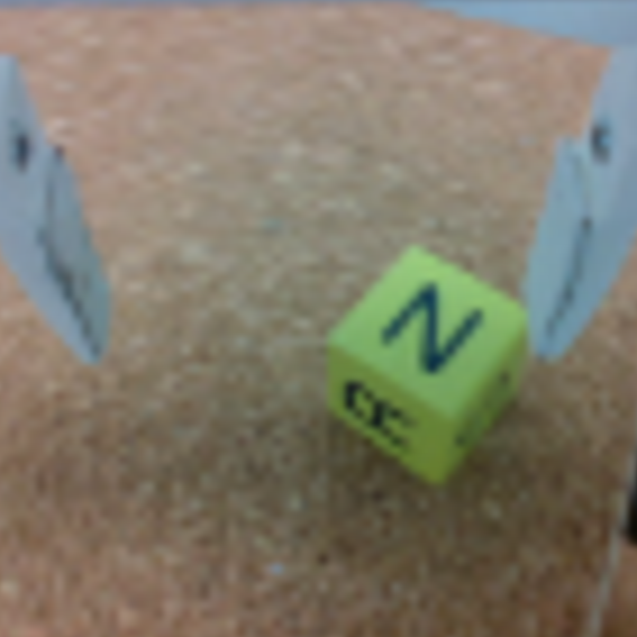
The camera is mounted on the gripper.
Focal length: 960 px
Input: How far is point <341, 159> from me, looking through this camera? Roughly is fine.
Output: 29 centimetres
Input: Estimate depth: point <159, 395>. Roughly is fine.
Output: 25 centimetres
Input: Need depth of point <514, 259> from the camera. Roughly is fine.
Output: 27 centimetres
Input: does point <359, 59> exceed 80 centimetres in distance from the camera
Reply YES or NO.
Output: NO
